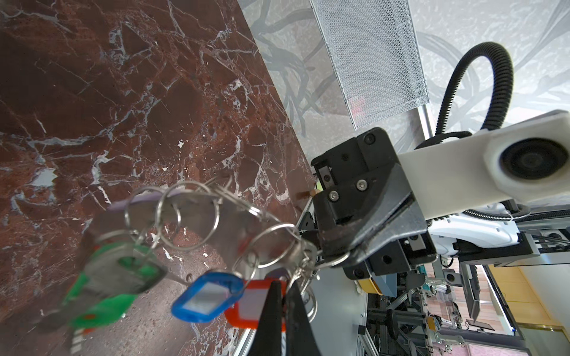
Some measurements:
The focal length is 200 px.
Operator: Estimate, in the real 3D scene, the distance from the spot at (506, 47) to the spot at (261, 155).
A. 320 mm
B. 1200 mm
C. 619 mm
Robot: C
Operator: Tell me the distance from the camera to the spot at (400, 19).
A. 488 mm
B. 261 mm
Robot: A
Operator: Tell me: the spot at (267, 125) or the spot at (435, 155), which is nearer the camera?
A. the spot at (435, 155)
B. the spot at (267, 125)
Robot: A
Operator: Depth estimate for the spot at (261, 155), please.
A. 510 mm
B. 2324 mm
C. 1089 mm
D. 4960 mm
Robot: A
